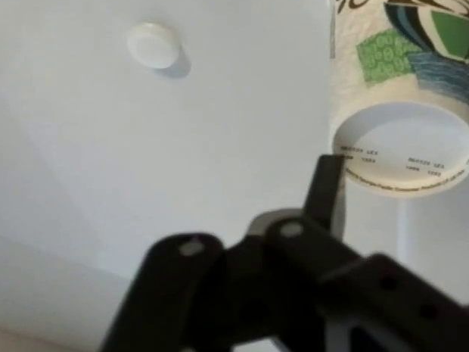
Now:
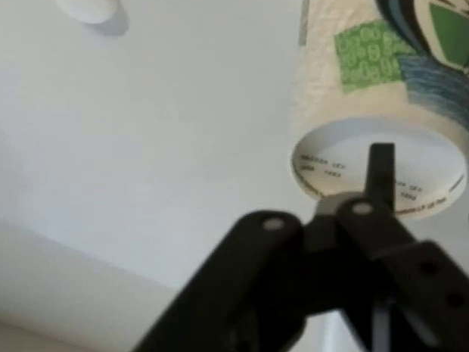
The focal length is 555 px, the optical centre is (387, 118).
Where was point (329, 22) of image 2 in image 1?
[351, 36]
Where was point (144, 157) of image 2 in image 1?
[210, 183]
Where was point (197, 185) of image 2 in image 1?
[258, 204]
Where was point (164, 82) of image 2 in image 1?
[222, 112]
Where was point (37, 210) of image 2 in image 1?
[122, 243]
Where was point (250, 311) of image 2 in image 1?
on the gripper
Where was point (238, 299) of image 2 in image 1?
on the gripper
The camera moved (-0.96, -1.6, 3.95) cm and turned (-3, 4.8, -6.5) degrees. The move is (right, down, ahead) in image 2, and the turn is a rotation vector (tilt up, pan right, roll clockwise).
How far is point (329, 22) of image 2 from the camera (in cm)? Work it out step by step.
Match in image 1: (351, 36)
Lens distortion: small
With the camera's turn undone = (351, 36) rotated by (3, -4.8, 6.5) degrees = (315, -1)
Disparity in y = -1 − 22 = -23 px
Pixels from centre = -1 − 118 = -119 px
Depth = (focal length × move down − pixels from centre × move ahead) ÷ disparity = (555 × (-1.6) − (-119) × 3.95) ÷ (-23) = (-888 − (-470.05)) ÷ (-23) = -417.95 ÷ (-23) = 18.2 cm
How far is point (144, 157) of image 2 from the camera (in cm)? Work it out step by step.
Match in image 1: (210, 183)
Lens distortion: small
With the camera's turn undone = (210, 183) rotated by (3, -4.8, 6.5) degrees = (153, 132)
Disparity in y = 132 − 157 = -25 px
Pixels from centre = 132 − 118 = 14 px
Depth = (focal length × move down − pixels from centre × move ahead) ÷ disparity = (555 × (-1.6) − 14 × 3.95) ÷ (-25) = (-888 − 55.3) ÷ (-25) = -943.3 ÷ (-25) = 37.7 cm
